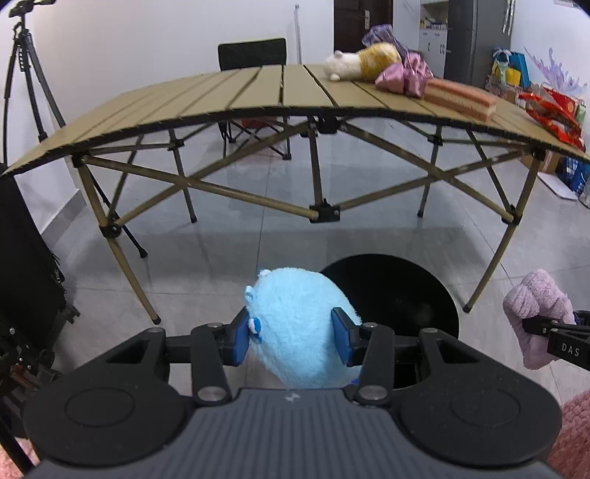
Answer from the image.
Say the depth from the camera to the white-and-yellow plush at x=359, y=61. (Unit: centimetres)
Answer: ~37.2 cm
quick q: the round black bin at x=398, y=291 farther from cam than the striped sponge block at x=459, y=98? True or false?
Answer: true
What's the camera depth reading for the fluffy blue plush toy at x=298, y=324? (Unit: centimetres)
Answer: ~13.2 cm
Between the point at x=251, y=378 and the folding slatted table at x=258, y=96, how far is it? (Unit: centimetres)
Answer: ~51.9 cm
